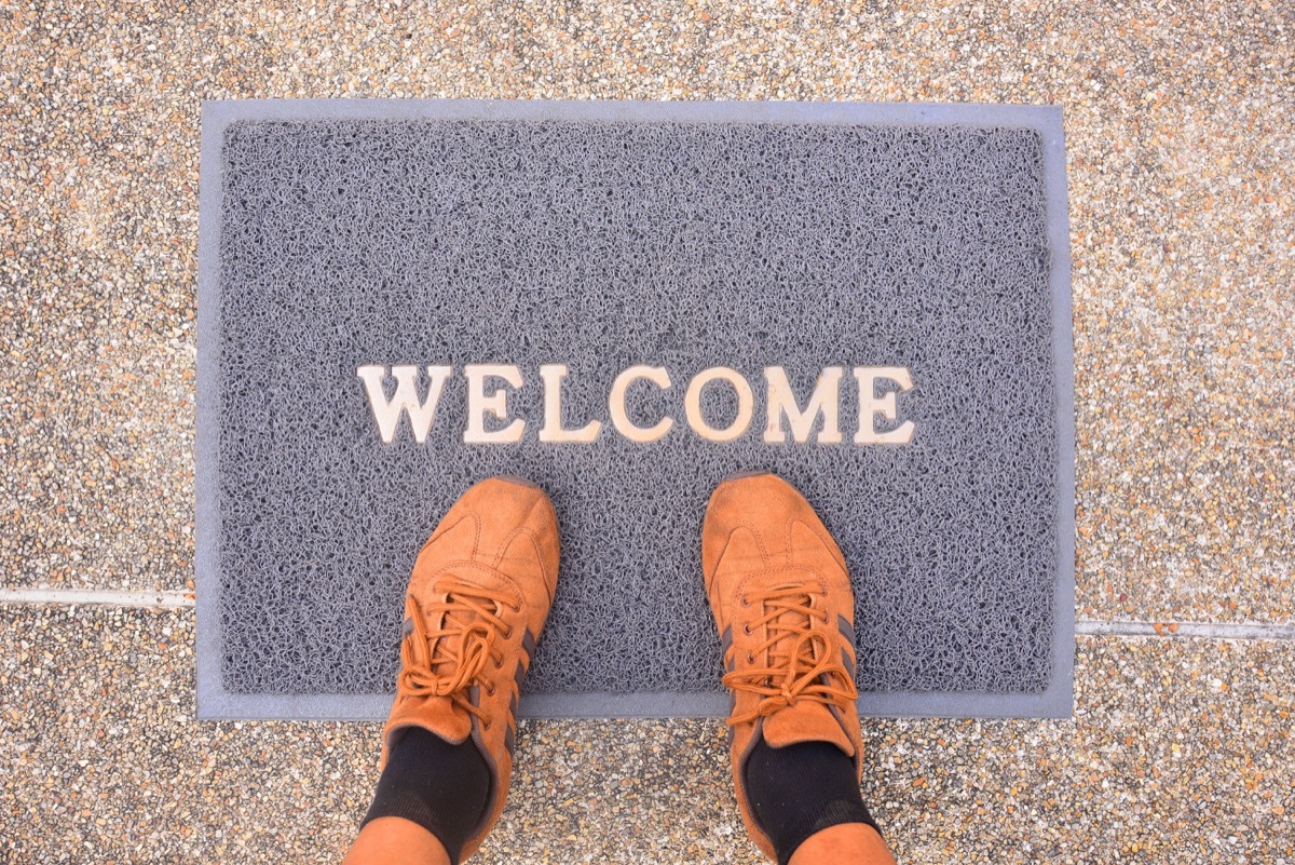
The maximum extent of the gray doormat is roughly 60.0cm.
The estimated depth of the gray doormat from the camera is 59.9cm.
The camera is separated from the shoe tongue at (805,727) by 53.7cm.
